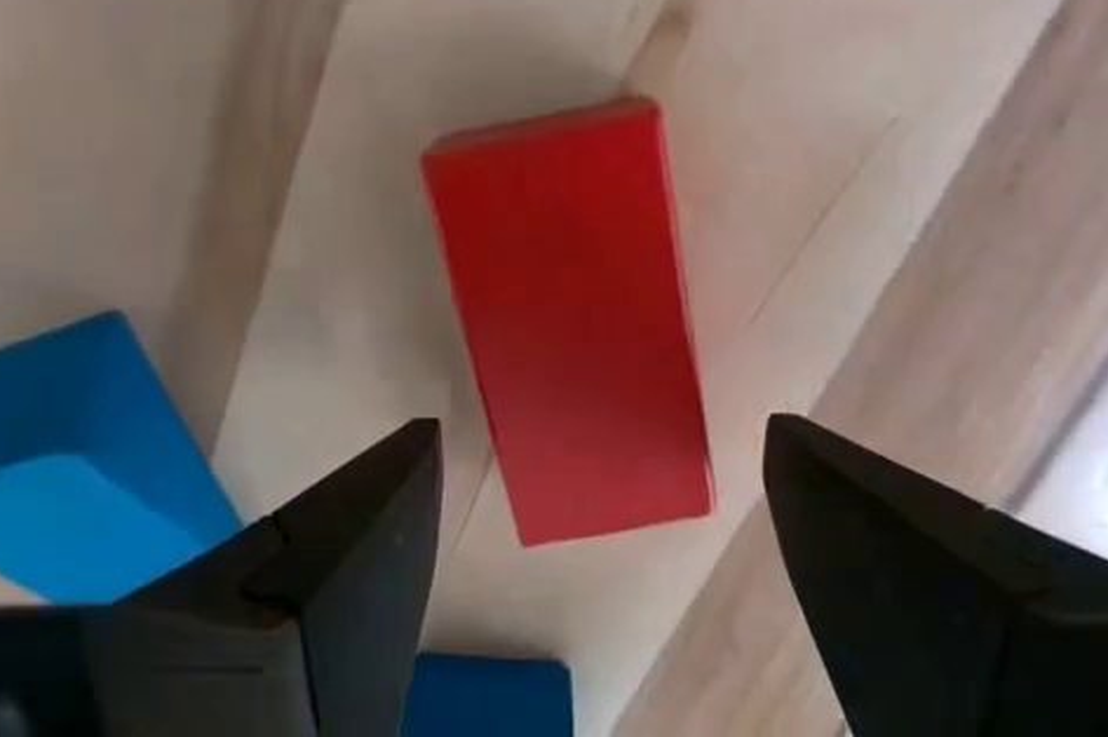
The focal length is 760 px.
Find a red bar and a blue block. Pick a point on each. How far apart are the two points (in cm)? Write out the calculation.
Red bar: at (571, 320), depth ≈ 10.0 cm
Blue block: at (52, 451), depth ≈ 9.9 cm
Difference across the image ≈ 7.0 cm
Depth difference = 10.0 - 9.9 = 0.1 cm
Distance = sqrt(difference across the image^2 + depth difference^2) = sqrt(7.0^2 + 0.1^2) = 7.0 cm
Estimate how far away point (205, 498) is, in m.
0.122
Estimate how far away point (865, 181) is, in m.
0.108
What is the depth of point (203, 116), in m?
0.104
